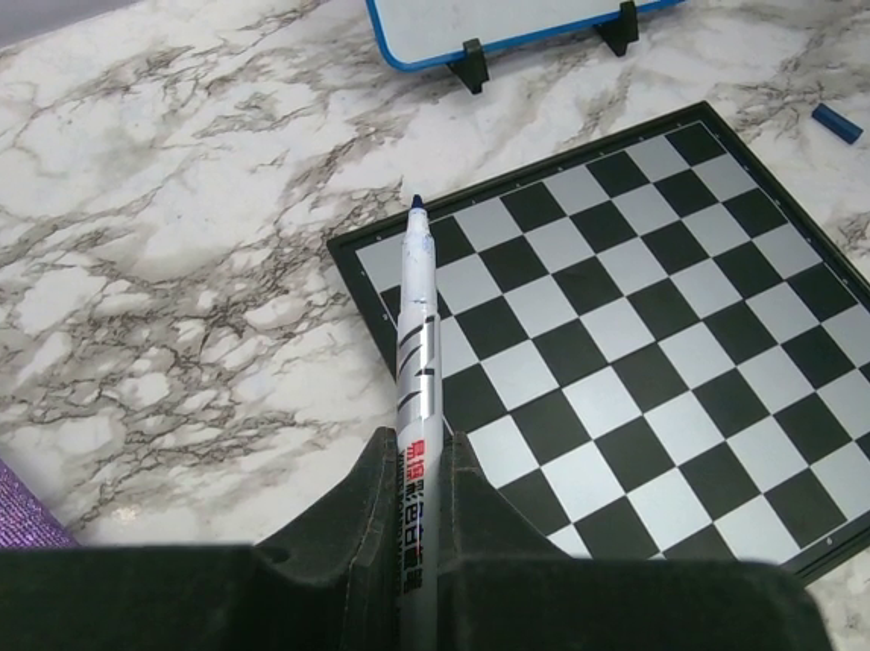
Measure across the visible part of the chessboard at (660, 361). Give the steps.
Real size ≈ 31.5 cm
Edges: (498, 179), (837, 560)
Size in pixels = sqrt((837 - 498)^2 + (560 - 179)^2) = 510 px
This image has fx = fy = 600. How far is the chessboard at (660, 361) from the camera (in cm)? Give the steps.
Distance from the camera = focal length * real size / size in pixels = 600 * 31.5 / 510 = 37.1 cm
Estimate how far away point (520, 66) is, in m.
0.498
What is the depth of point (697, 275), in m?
0.394
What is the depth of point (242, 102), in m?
0.469
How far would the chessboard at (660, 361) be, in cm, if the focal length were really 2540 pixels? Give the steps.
Distance from the camera = focal length * real size / size in pixels = 2540 * 31.5 / 510 = 156.9 cm
